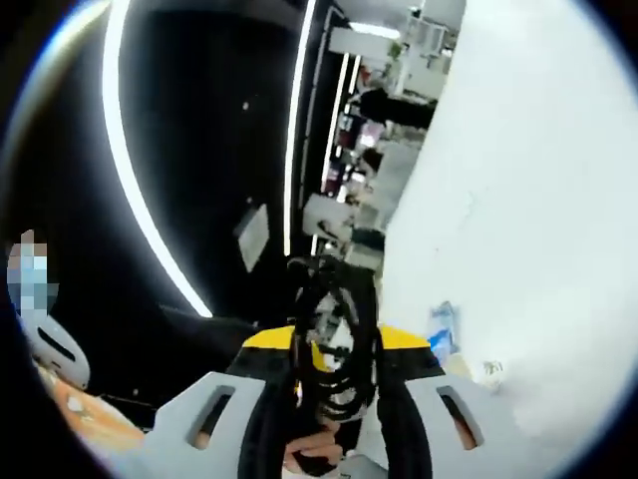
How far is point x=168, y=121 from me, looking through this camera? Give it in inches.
58
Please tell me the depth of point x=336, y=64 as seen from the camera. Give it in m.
4.28
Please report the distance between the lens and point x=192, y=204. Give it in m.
2.21
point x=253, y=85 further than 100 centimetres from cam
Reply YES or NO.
YES.
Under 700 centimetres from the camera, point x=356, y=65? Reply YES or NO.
YES.
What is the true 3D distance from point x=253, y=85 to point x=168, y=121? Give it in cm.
148
